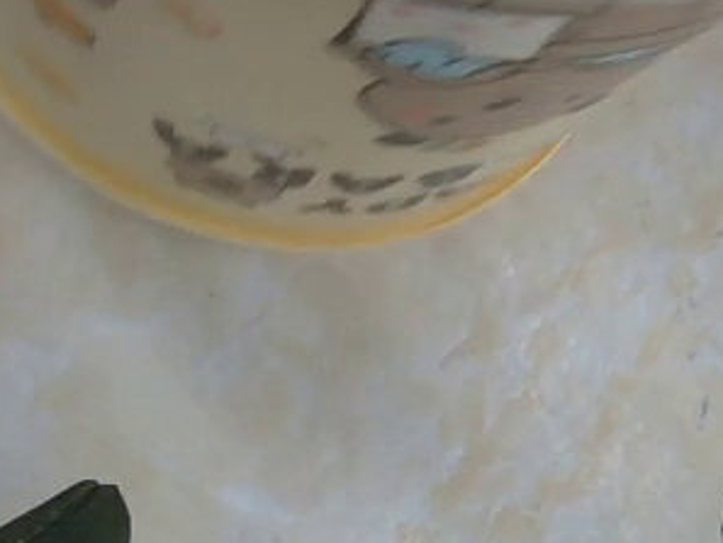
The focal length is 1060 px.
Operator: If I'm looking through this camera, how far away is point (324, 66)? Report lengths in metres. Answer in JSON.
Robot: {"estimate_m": 0.19}
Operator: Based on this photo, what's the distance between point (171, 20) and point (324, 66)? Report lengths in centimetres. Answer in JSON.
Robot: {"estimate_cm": 3}
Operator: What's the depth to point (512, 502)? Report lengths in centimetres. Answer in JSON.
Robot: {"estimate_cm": 35}
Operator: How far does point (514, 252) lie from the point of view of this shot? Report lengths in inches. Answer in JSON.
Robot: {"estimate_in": 14}
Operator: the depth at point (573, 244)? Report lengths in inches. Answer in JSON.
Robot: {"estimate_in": 15}
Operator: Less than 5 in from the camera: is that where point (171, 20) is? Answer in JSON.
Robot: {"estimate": false}
